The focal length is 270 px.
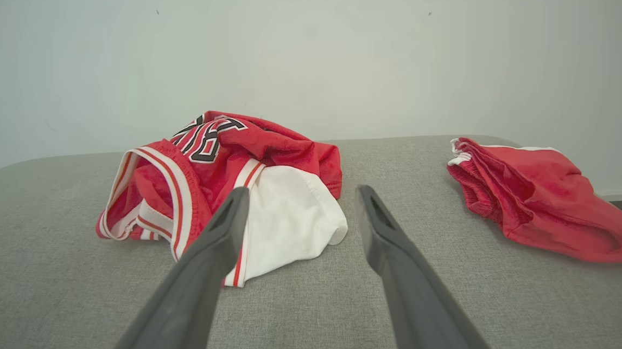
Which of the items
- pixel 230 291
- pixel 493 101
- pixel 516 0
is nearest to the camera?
pixel 230 291

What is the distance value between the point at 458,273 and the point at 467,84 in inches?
21.93

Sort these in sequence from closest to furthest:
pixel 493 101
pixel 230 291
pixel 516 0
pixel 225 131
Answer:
pixel 230 291
pixel 225 131
pixel 516 0
pixel 493 101

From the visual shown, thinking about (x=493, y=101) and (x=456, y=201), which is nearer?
(x=456, y=201)

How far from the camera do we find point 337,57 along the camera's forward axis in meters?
0.601

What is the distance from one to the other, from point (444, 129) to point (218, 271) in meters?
0.714

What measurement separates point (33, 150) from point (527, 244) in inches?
42.76

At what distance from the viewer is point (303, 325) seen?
0.191 metres

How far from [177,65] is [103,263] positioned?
50.4cm

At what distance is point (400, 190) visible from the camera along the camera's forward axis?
0.321 meters

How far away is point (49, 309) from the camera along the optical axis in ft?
0.692

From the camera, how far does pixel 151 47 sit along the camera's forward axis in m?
0.593

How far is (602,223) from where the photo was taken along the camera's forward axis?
0.213 meters

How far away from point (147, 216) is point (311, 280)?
15.5 centimetres

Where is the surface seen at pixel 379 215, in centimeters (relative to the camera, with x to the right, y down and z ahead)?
(2.4, 1.5, 9.3)

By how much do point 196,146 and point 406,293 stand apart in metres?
0.253

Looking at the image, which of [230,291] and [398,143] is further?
[398,143]

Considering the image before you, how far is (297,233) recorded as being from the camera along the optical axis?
0.795 ft

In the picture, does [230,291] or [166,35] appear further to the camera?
[166,35]

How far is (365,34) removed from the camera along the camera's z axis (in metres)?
0.579

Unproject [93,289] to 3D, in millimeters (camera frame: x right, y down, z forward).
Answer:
(-195, 103, 226)

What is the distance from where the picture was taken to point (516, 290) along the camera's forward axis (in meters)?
0.202

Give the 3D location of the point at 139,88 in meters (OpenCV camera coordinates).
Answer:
(-0.409, -0.207, 0.633)
